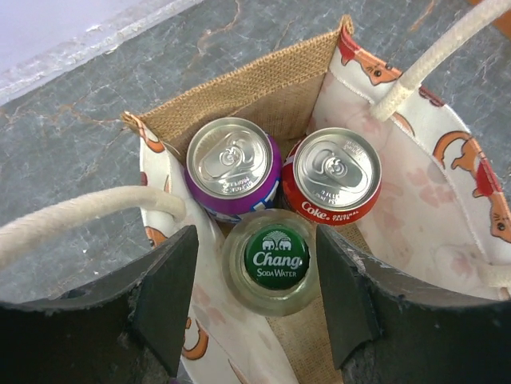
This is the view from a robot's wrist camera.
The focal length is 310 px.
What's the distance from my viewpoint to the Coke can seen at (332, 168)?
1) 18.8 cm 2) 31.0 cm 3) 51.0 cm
1)
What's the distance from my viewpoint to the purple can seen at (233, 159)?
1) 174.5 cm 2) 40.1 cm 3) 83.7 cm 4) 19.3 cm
4)
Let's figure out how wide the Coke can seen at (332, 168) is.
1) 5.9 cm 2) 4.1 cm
1)
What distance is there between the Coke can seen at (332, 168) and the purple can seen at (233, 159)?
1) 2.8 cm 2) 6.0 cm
2)
